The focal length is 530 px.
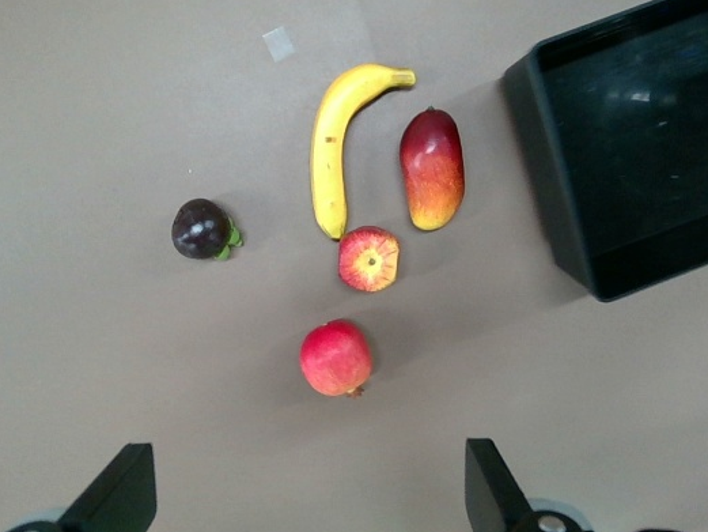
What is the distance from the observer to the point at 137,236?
0.575m

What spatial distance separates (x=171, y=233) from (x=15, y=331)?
23.2cm

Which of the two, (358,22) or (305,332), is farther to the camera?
(305,332)

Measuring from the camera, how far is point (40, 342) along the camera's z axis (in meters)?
0.594

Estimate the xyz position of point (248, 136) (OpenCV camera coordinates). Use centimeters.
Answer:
(-11.4, -13.8, 55.8)

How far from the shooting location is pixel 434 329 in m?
0.611

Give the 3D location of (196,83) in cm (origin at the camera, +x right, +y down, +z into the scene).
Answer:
(-16.6, -19.1, 54.5)

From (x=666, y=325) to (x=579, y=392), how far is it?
0.418 ft

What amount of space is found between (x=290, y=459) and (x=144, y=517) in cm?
52.1

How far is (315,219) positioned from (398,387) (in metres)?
0.219

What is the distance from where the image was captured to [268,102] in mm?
552

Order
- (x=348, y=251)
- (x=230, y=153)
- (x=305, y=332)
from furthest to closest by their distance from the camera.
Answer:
(x=305, y=332) > (x=230, y=153) > (x=348, y=251)

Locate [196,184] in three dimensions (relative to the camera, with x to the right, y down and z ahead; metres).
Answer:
(-0.171, -0.089, 0.566)

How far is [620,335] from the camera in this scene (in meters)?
0.621

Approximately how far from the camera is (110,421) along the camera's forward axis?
0.618 meters

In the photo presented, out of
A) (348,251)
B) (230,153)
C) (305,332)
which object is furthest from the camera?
(305,332)

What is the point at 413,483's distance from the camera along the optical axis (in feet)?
2.136

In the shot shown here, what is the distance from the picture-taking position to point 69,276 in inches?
22.85

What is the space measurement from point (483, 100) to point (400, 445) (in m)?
0.410

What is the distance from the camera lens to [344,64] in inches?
21.55

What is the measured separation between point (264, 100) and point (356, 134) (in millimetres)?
104

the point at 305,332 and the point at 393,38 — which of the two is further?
the point at 305,332

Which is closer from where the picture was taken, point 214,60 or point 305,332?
point 214,60
